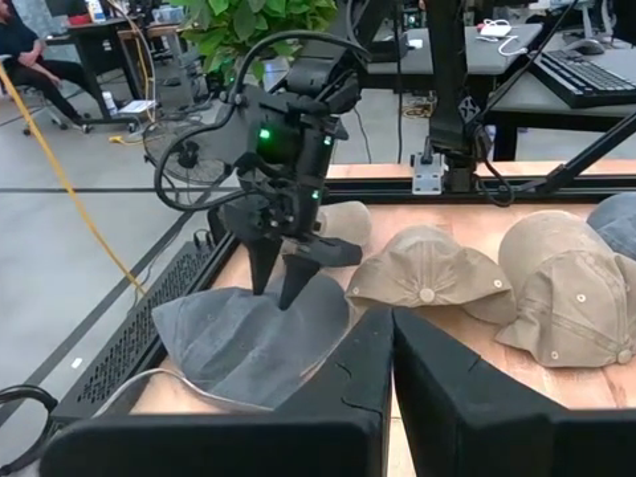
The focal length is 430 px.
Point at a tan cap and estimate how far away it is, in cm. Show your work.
Position in the image: (600, 306)
Endpoints: (544, 365), (619, 254)
Span in pixels = √((619 − 544)² + (365 − 254)²) = 134 px
Actual span ≈ 14.8 cm
Distance = focal length × actual span / span in pixels = 430 × 14.8 / 134 = 47.5 cm
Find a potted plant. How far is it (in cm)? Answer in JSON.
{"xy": [229, 24], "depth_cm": 52.0}
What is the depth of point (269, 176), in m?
0.42
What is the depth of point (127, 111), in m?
4.30
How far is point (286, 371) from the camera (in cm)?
44.3
